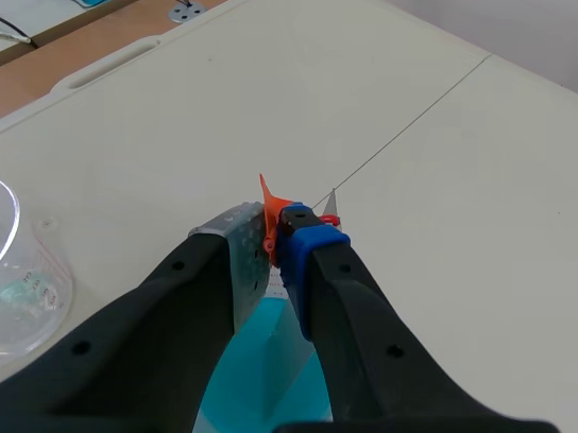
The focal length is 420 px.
Prompt: By what amount is the surface at x=421, y=122 deeper than the surface at x=564, y=412 in cm? Leave out the unit.
Response: 12.6

Prompt: I want the one farther from the camera, the surface at x=440, y=378 or the blue solution at x=271, y=378.
Response: blue solution at x=271, y=378

Prompt: Give the depth of the surface at x=430, y=168 relative to the camera. Report lengths in cm. Leave out the unit.
Response: 32.8

Prompt: How far does the surface at x=149, y=330 lie from the point of view of this shot in cm? Leave out the unit.
Response: 7.4

Prompt: What's the distance to the surface at x=49, y=131 from the camera position in cm? Leave out the unit.
Response: 37.1

Prompt: If I'm looking through this camera, how far away is the surface at x=486, y=241 in cm? Leave out the unit.
Response: 29.0

